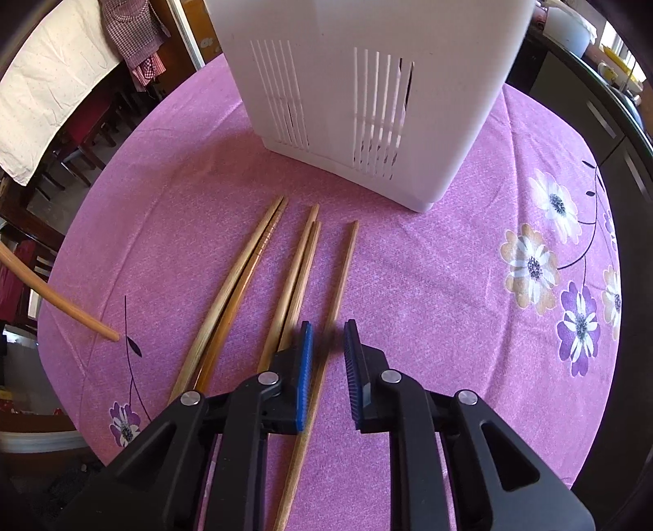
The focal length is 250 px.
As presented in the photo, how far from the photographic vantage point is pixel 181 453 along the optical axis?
0.04m

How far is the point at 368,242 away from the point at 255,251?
0.07m

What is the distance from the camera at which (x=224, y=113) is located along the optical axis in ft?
0.65

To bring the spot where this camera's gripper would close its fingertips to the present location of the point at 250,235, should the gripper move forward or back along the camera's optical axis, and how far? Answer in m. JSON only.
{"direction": "forward", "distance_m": 0.022}

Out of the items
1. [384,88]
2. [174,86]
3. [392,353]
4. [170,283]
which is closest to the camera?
[384,88]

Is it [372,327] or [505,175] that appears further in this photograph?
[505,175]

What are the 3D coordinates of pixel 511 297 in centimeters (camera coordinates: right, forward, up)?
(11.9, 12.6, -1.8)

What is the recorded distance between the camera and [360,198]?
0.504 ft

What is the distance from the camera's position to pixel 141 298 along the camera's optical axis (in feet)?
0.47

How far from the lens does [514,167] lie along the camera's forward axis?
0.16m

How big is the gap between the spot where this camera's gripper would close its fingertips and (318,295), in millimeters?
24

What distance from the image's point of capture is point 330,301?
0.14m

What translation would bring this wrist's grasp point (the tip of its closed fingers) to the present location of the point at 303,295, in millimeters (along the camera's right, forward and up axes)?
(-12, 6, 23)

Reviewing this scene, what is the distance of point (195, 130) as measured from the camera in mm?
195

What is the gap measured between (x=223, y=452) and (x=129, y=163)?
0.29 m

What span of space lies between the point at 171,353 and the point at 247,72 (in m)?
0.17

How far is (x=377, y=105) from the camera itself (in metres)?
0.09

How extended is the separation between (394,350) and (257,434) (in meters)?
0.09

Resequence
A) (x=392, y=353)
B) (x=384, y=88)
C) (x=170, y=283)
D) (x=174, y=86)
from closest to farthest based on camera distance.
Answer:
(x=384, y=88)
(x=392, y=353)
(x=170, y=283)
(x=174, y=86)

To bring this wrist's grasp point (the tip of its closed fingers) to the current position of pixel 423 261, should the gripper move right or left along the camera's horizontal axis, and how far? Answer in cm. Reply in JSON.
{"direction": "right", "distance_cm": 5.6}

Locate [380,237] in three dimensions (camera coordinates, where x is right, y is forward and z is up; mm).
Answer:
(33, 144, 19)

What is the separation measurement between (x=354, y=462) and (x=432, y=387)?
0.06 meters

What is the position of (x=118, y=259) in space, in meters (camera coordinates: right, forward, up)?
(-0.168, 0.156, 0.008)

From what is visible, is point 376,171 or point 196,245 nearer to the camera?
point 376,171

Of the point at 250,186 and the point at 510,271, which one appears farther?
the point at 250,186

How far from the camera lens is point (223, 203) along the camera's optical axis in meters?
0.16

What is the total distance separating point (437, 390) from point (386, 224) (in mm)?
100
